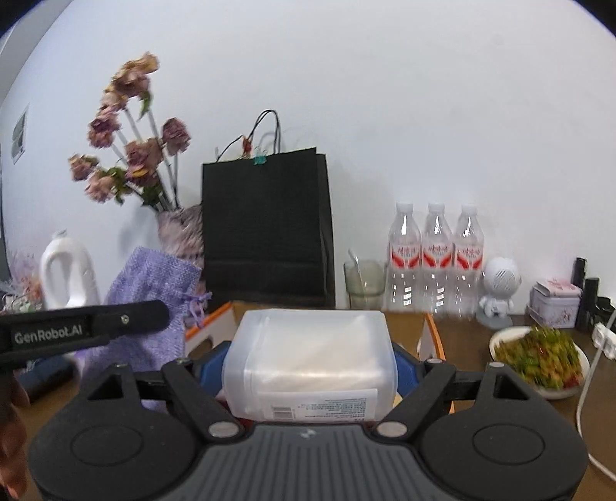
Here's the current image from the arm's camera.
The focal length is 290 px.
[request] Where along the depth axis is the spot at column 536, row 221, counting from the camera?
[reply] 454 mm
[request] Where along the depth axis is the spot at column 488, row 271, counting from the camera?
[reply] 470 mm
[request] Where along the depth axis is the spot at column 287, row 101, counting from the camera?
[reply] 540 mm
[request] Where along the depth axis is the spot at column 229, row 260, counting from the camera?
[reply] 553 mm
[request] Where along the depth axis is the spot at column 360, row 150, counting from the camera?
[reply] 532 mm
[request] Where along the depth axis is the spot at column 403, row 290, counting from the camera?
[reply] 539 mm
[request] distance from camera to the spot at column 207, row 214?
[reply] 540 mm
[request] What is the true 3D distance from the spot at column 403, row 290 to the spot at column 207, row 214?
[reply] 417 mm
